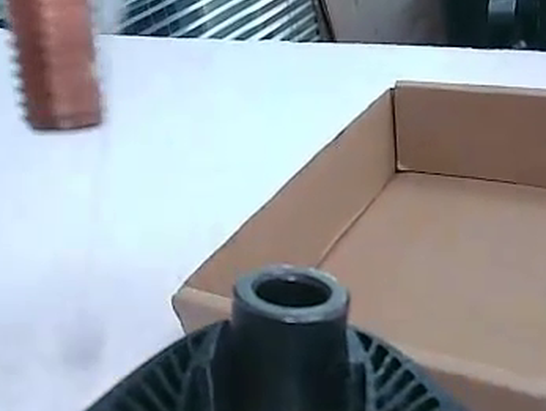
Query: Would you say the point at 290,183 or the point at 252,95 is farther from the camera?
Result: The point at 252,95 is the farther one.
Query: Check: the point at 33,400 nearer than 10 centimeters to camera? Yes or no?
Result: No
Query: Which has the lower depth value, the point at 512,377 or the point at 43,194?
Result: The point at 512,377, by the look of it.
Query: In this image, is the point at 420,263 over 40 centimeters away from the camera? Yes or no?
Result: No
Query: Could you tell me how far apart the point at 420,263 and the point at 33,400 really are?
Result: They're about 14.3 centimeters apart.
Query: Tell me how far into the scene the point at 460,221 sits, measured from the camera.
Result: Its depth is about 27.4 centimeters.
Query: Please determine how far apart the point at 460,221 and the point at 252,95 are.
Result: roughly 20.1 centimeters
